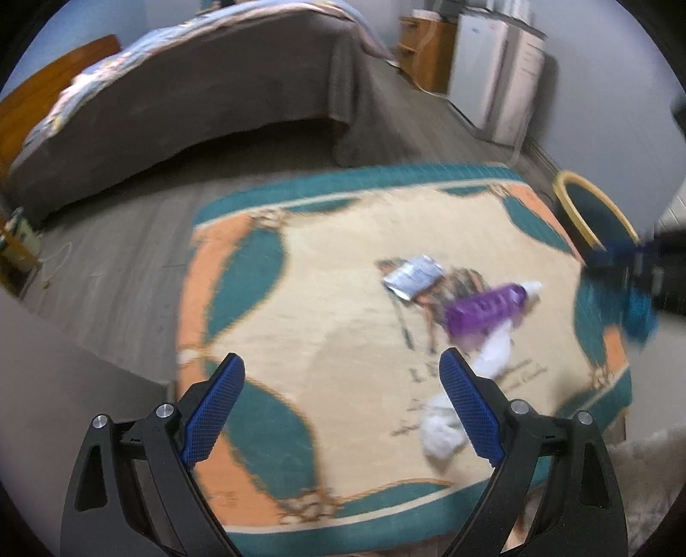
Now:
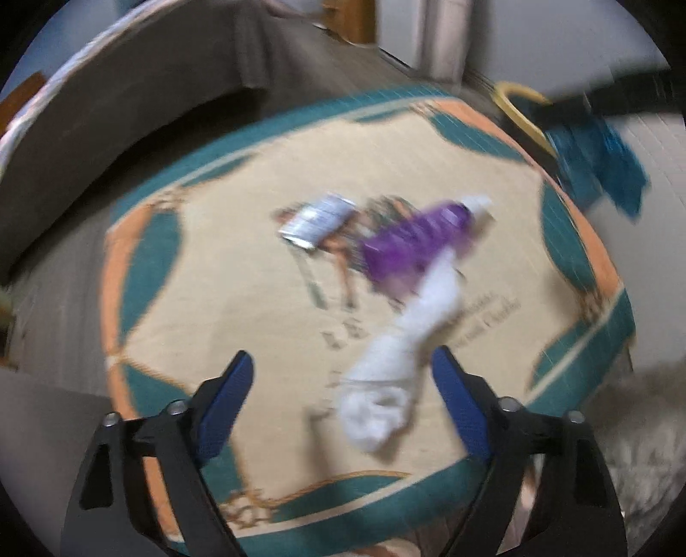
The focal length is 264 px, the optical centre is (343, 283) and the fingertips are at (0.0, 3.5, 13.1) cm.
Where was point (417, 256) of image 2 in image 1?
[486, 322]
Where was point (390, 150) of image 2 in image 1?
[470, 224]
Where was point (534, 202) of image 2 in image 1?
[572, 289]
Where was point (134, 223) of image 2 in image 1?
[231, 229]
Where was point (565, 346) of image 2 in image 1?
[574, 407]
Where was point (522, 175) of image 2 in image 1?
[566, 264]
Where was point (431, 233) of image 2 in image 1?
[499, 307]
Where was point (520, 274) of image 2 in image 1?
[552, 346]
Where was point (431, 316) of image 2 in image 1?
[489, 369]
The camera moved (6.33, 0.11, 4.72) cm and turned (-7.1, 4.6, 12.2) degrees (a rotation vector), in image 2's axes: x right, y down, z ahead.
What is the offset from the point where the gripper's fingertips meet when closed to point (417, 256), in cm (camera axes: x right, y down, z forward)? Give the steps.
Same point in image 1: (486, 322)
Lens distortion: too large to triangulate
Depth: about 17.2 cm
Right of the camera = (x - centre x) * depth / focal length = (417 - 343) * 17.2 / 264 = 4.8 cm
Down from the camera = (y - centre y) * depth / focal length = (256 - 283) * 17.2 / 264 = -1.8 cm
From the fingertips = (right, down, depth) - fingertips = (4.8, -1.8, 17.2) - (0.0, 3.5, 13.1) = (4.8, -5.3, 4.1) cm
Is that point where the fingertips would close? no
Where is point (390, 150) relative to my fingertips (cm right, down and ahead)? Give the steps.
Same point in image 1: (470, 224)
Lens distortion: too large to triangulate
Depth: about 24.6 cm
Right of the camera: about 4.9 cm
Down from the camera: about -13.8 cm
From the fingertips = (right, down, depth) - fingertips = (4.9, -13.8, 24.6) - (0.0, 3.5, 13.1) = (4.9, -17.3, 11.5) cm
Is that point where the fingertips would close? no
